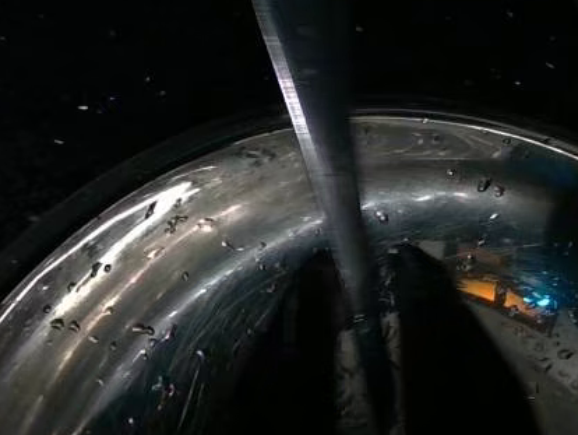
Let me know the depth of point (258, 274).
123 mm

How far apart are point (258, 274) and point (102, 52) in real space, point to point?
152 mm

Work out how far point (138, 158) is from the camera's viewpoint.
116 mm

